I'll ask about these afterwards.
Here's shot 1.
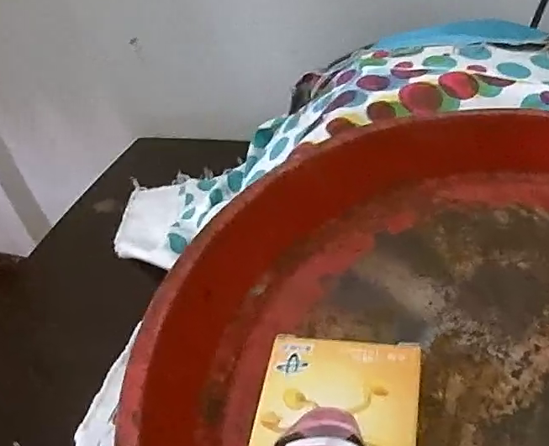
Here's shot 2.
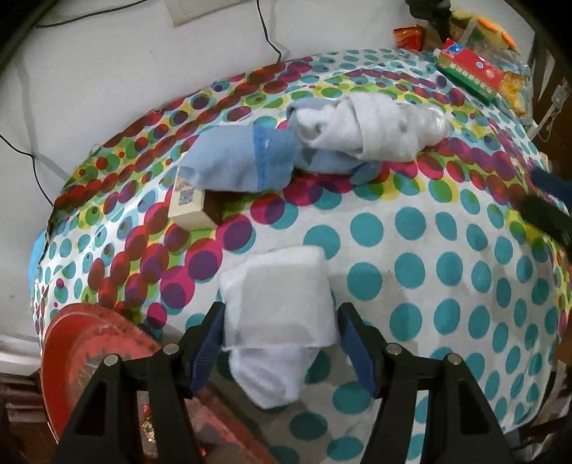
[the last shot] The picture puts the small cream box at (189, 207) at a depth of 13.4 centimetres.
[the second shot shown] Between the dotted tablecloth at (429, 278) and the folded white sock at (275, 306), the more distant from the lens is the dotted tablecloth.
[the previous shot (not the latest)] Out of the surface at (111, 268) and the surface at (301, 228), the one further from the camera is the surface at (111, 268).
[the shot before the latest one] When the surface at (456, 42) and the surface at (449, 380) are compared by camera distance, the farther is the surface at (456, 42).
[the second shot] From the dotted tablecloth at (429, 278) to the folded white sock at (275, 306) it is 10.5 centimetres.
